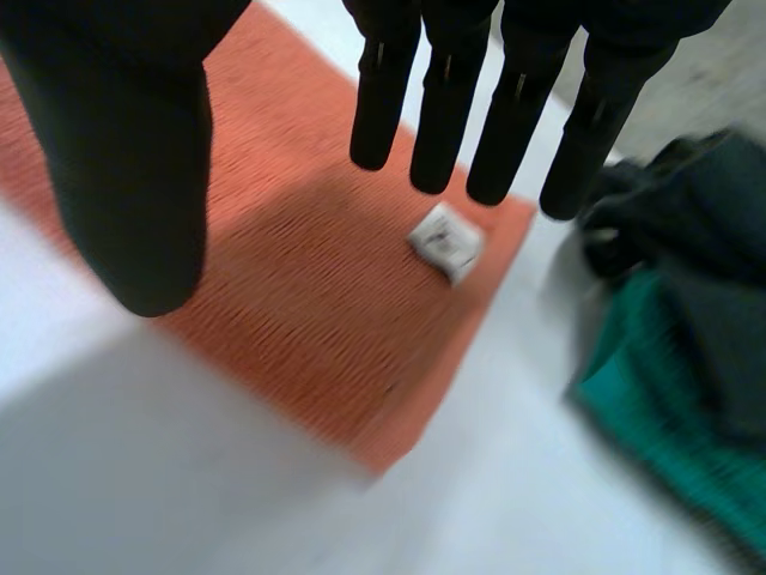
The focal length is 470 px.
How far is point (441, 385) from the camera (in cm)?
19.0
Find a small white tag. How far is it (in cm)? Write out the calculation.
Pixel: (444, 243)
Edges: (422, 219), (474, 263)
Apparent size = √((474 - 422)² + (263 - 219)²) = 68 px
Real size ≈ 3.6 cm
Depth = focal length · real size / apparent size = 470 · 3.6 / 68 = 24.9 cm
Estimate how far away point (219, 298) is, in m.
0.163
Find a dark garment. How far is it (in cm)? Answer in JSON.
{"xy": [694, 241], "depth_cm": 18.4}
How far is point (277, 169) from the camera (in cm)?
21.5
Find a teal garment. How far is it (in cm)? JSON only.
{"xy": [672, 418], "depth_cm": 18.2}
